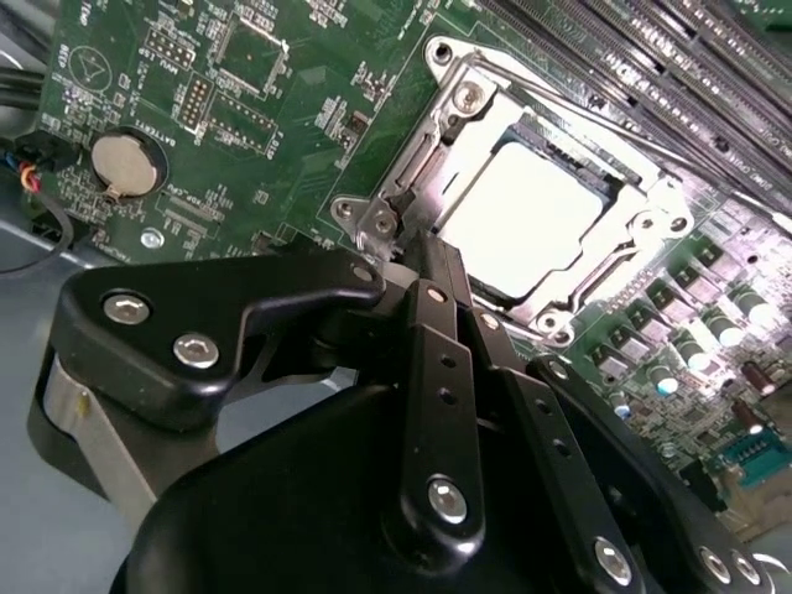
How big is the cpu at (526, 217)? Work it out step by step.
Real span ≈ 4.3 cm
Opposite edges: (481, 279), (562, 169)
Apparent span = √((562 − 481)² + (279 − 169)²) = 137 px
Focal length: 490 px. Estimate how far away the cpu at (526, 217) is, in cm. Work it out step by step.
Distance = focal length × real span ÷ apparent span = 490 × 4.3 ÷ 137 = 15.4 cm
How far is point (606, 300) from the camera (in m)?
0.18
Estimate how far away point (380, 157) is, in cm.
15.2
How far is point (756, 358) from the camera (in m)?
0.19
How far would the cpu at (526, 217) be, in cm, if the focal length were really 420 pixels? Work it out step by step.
Distance = focal length × real span ÷ apparent span = 420 × 4.3 ÷ 137 = 13.2 cm
